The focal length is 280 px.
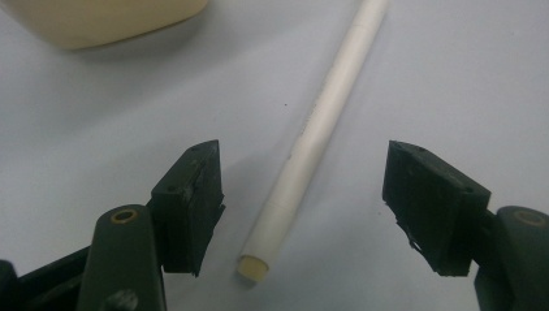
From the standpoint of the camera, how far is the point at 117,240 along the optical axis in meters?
0.060

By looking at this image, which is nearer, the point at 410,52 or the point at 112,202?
the point at 112,202

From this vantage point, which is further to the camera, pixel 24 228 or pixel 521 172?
pixel 521 172

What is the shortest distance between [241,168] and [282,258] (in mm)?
41

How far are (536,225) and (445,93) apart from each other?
93mm

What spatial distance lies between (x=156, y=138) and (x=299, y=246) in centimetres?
7.7

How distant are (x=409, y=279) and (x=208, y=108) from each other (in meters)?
0.113

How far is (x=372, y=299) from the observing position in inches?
4.49

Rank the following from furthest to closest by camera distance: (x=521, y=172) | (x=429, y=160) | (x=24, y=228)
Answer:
1. (x=521, y=172)
2. (x=24, y=228)
3. (x=429, y=160)

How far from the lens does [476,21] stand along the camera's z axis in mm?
150

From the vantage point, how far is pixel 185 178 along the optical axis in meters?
0.075

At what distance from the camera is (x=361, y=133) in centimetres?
13.1

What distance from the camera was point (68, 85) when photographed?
0.412 ft

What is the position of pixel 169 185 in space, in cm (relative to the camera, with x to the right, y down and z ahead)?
(-2.7, 0.8, 7.2)

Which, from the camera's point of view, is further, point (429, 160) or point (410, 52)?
point (410, 52)

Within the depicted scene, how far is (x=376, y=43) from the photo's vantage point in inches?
5.61

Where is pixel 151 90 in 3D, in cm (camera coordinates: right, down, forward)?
(-5.6, -3.0, 12.8)

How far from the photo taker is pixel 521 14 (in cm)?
15.3

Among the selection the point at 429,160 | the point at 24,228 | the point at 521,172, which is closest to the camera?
the point at 429,160

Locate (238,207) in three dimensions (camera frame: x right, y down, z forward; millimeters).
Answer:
(-15, 22, 119)

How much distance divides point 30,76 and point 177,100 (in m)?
0.066

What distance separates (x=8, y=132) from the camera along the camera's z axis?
119 mm

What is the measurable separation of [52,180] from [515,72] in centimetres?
22.5
